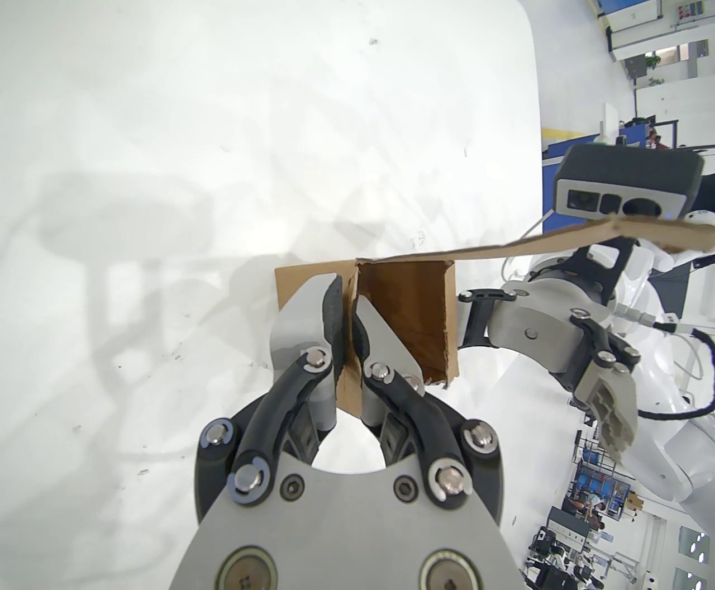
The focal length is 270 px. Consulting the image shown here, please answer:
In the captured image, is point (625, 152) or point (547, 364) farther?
point (547, 364)

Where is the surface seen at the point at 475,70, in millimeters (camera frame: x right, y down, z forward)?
(153, -278, 304)

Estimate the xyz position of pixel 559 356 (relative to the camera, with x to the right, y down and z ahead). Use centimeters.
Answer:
(13.9, 3.6, 17.0)

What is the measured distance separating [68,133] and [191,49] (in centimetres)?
7.5

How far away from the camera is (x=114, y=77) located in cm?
11.1

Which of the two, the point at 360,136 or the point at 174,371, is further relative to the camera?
the point at 360,136

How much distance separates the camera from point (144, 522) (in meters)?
0.137

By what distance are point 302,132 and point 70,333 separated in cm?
17.1

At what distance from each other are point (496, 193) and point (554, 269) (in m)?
0.195

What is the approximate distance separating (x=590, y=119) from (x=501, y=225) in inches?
193.84

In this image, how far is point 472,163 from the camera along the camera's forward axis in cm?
32.0

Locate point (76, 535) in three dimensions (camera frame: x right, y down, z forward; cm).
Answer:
(-13.7, 11.8, 11.6)

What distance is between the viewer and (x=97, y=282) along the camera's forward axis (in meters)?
0.117

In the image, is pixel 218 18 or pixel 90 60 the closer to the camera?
pixel 90 60

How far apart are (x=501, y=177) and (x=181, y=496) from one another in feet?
1.598

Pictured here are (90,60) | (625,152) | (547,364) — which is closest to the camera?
(90,60)

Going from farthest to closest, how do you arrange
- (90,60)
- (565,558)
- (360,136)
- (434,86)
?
(565,558) > (434,86) > (360,136) > (90,60)

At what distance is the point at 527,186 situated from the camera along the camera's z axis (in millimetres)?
439

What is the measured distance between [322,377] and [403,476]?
0.038 m

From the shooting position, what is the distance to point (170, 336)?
0.139 meters

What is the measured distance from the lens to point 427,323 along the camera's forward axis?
154 millimetres

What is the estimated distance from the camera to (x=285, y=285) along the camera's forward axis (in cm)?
16.9

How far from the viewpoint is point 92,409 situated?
0.392 feet
